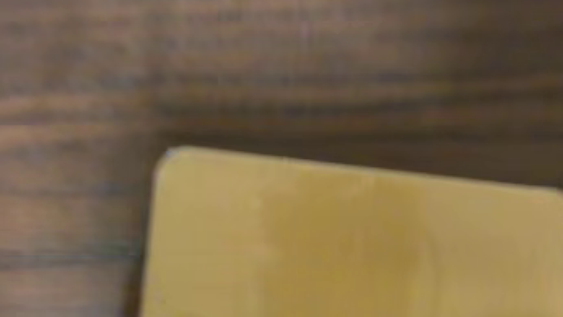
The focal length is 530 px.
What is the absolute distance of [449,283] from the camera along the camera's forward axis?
94 millimetres

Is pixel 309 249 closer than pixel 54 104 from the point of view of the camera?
Yes

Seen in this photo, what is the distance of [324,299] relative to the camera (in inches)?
3.79

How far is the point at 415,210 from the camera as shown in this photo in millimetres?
97

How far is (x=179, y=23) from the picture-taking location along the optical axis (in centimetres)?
11.9

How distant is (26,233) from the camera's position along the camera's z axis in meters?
0.119

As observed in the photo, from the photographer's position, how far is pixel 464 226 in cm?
9.5

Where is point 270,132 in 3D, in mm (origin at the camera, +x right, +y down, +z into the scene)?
(-2, -5, 114)

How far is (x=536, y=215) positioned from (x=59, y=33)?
10.7cm

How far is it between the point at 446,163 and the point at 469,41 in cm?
2.6

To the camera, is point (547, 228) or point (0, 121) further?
point (0, 121)

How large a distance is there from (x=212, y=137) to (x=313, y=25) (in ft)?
0.106

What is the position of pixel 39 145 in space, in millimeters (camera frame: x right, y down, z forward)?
(-53, -3, 121)

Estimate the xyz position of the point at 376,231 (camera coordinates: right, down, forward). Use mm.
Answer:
(18, 14, 97)

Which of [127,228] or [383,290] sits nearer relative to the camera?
[383,290]

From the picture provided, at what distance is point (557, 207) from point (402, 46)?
1.77 inches

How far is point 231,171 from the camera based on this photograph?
0.102 metres

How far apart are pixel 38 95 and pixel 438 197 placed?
8.9 cm

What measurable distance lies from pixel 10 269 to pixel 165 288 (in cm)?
4.2

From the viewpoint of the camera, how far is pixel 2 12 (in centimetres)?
12.5

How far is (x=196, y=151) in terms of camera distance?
0.105m
